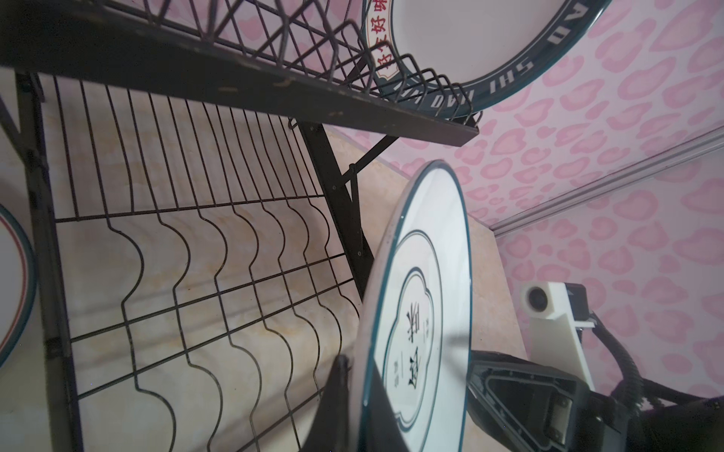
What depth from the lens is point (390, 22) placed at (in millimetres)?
232

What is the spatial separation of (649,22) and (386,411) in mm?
630

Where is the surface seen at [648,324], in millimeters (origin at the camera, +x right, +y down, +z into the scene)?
(627, 197, 537)

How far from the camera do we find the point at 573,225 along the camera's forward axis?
69.1 centimetres

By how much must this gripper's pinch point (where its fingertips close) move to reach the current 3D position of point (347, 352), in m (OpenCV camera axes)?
(-0.008, 0.106, 0.237)

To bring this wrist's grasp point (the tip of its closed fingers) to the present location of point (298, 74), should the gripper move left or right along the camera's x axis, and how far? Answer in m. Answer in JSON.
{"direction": "left", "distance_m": 0.020}

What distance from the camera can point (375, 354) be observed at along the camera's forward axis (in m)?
0.076

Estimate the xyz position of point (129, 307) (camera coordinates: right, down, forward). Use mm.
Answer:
(-195, 67, 219)

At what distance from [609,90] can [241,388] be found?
2.392 ft

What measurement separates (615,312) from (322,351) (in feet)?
2.289

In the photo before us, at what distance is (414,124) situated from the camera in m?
0.152

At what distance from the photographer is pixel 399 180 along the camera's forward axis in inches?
22.61

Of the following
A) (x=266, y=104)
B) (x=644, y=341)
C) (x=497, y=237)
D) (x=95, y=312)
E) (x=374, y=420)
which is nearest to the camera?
(x=374, y=420)

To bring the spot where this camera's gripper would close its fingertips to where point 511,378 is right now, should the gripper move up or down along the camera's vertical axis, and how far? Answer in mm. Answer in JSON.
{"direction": "down", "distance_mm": 59}

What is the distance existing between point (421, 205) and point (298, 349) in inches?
9.31

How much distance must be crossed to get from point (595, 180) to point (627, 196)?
71 millimetres

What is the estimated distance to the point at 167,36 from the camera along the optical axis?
6.3 centimetres

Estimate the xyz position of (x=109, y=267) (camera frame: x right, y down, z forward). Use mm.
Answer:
(-214, 35, 221)

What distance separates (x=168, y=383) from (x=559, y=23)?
1.248ft

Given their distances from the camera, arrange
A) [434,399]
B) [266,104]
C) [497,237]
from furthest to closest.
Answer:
[497,237], [434,399], [266,104]

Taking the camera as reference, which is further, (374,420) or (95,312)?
(95,312)

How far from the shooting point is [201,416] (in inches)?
8.80

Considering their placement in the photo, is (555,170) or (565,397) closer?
(565,397)

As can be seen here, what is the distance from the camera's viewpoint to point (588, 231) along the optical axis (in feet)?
2.172

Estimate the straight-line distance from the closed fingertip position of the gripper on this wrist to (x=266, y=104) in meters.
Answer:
0.097

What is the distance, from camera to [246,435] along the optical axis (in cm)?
23.8

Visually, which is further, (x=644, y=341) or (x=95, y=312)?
(x=644, y=341)
